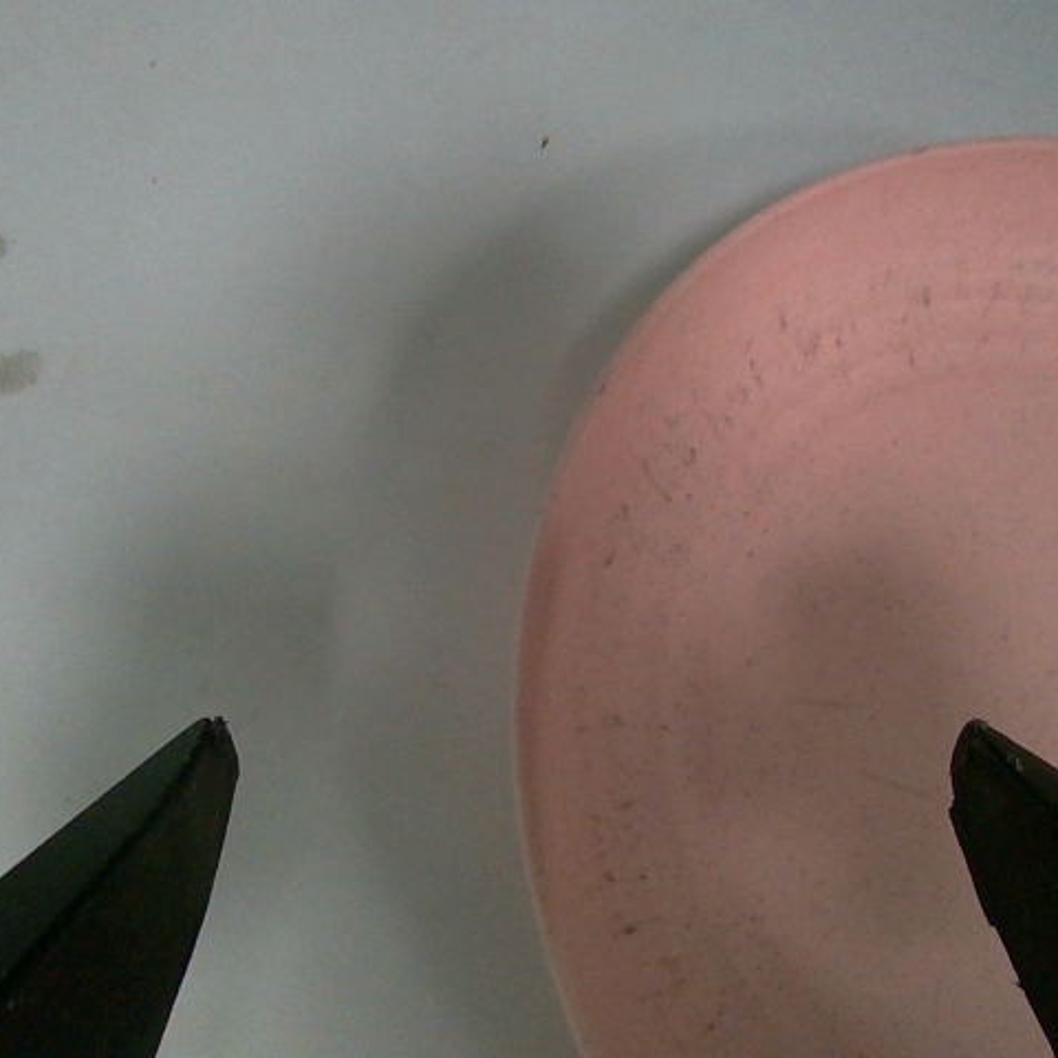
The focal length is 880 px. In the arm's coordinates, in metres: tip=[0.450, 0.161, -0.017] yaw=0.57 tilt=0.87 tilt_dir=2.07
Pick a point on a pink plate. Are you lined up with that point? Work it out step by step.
Pink plate: at (876, 497)
Spot straight below the gripper: (518, 764)
Offset right in the picture ≈ 0.073 m
Offset up in the picture ≈ 0.056 m
Picture right, in the arm's axes = (cos(yaw), sin(yaw)) = (cos(0.57), sin(0.57)) = (0.842, 0.540)
Picture up, in the arm's axes = (-sin(yaw), cos(yaw)) = (-0.540, 0.842)
Move = offset right · picture right + offset up · picture up = 0.073 · (0.842, 0.540) + 0.056 · (-0.540, 0.842) = (0.031, 0.087) m
New position = tip + move = (0.450, 0.161) + (0.031, 0.087) = (0.481, 0.248) m
Length of the move = √(0.031² + 0.087²) = 0.092 m
Lined up (within 0.02 m)? 0.092 ≥ 0.02, so no
